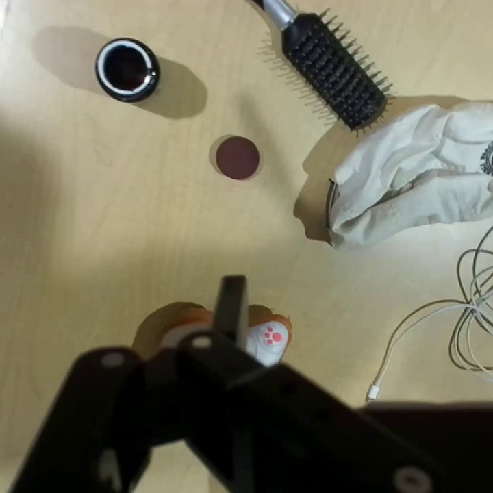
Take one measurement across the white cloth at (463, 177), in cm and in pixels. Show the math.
Physical size ~ 12.2 cm
Endpoints: (448, 110), (473, 220)
Apparent size = sqrt((473 - 448)**2 + (220 - 110)**2) = 113 px
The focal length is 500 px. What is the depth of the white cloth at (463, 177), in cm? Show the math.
Depth = focal length * physical size / apparent size = 500 * 12.2 / 113 = 54.0 cm
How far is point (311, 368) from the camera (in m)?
0.557
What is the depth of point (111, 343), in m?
0.500
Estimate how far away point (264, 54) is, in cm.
47.0
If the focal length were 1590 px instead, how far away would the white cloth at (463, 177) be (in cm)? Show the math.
Depth = focal length * physical size / apparent size = 1590 * 12.2 / 113 = 171.7 cm
